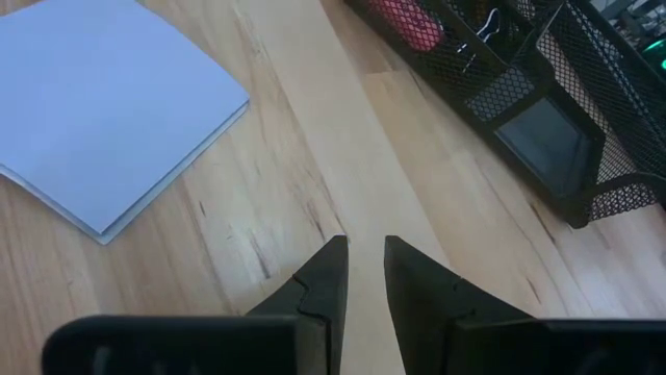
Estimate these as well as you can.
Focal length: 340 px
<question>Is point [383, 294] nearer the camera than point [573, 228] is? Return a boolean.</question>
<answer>True</answer>
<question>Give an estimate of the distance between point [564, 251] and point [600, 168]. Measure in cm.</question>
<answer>7.8 centimeters</answer>
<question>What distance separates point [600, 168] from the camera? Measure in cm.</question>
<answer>23.0 centimeters</answer>
